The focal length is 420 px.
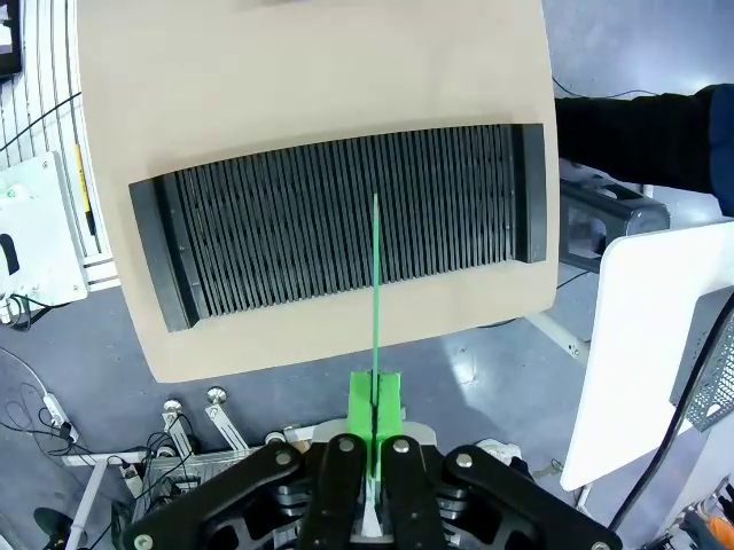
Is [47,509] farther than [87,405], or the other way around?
[47,509]

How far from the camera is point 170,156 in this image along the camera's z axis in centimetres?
42.0

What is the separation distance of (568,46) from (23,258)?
5.896ft

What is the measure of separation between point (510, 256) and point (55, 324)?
5.392 ft

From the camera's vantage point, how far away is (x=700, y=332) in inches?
27.61

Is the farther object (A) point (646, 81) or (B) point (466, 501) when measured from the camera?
(A) point (646, 81)

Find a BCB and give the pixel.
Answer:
[375, 288]

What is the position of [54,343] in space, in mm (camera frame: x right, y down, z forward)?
(-1276, 232, 1324)

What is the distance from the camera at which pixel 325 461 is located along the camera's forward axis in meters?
0.099

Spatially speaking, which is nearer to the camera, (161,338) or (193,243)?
(193,243)

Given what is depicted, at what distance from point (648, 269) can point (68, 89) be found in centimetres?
101.6

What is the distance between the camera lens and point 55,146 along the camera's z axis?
0.484 metres

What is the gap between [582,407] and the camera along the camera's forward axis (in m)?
0.710

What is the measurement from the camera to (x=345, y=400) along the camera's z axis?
1.660m

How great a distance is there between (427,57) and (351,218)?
217mm

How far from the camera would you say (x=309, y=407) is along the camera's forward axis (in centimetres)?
163.7

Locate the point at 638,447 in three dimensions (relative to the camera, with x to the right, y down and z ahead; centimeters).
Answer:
(68.6, 40.6, 81.9)

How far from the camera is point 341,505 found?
0.082 metres
